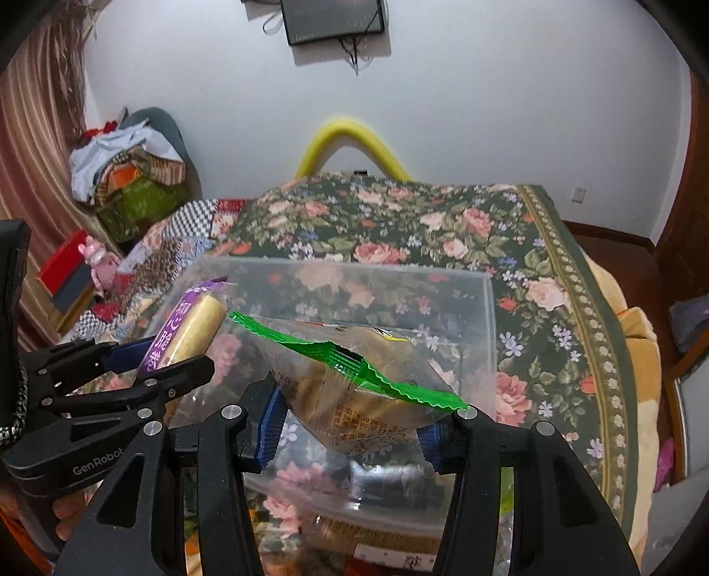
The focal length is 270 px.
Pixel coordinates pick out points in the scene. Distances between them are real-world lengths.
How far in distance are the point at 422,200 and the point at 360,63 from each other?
0.85m

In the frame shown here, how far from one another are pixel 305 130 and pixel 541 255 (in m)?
1.19

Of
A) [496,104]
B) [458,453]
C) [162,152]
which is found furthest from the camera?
[162,152]

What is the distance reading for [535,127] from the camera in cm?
86.1

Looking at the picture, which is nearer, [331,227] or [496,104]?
[331,227]

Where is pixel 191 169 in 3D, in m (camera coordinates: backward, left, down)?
(-1.318, 0.917, -0.739)

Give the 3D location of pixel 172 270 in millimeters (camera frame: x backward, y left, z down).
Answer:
(-742, 550, -75)

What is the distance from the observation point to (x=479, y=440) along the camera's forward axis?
2.42 inches

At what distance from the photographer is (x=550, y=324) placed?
21.7 cm

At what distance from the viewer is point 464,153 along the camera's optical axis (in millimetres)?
1068

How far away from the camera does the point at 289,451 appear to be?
182 millimetres

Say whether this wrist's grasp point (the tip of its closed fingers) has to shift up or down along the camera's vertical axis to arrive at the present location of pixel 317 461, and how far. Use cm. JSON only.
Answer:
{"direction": "down", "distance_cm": 8.6}

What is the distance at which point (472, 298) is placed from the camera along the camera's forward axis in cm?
17.9

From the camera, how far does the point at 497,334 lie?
23.0 centimetres

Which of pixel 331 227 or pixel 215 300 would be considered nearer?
pixel 215 300

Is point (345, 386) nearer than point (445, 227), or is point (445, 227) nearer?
point (345, 386)

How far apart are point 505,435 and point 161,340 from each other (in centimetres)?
18.4

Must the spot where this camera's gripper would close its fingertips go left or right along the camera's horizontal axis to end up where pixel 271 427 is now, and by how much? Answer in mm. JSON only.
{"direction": "left", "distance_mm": 25}

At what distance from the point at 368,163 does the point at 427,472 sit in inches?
50.72

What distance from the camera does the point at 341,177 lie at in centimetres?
56.1

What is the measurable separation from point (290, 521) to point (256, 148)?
146.2 centimetres

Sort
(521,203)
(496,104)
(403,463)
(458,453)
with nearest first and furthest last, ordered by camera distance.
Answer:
(458,453), (403,463), (521,203), (496,104)

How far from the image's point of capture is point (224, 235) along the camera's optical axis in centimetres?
45.3

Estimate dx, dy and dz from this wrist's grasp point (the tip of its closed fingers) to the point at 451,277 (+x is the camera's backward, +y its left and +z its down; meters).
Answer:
(-0.046, -0.070, -0.048)

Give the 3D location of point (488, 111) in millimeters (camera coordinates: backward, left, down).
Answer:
(-884, -625, -798)

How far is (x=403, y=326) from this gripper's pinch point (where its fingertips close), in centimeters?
12.4

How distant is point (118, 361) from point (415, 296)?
217mm
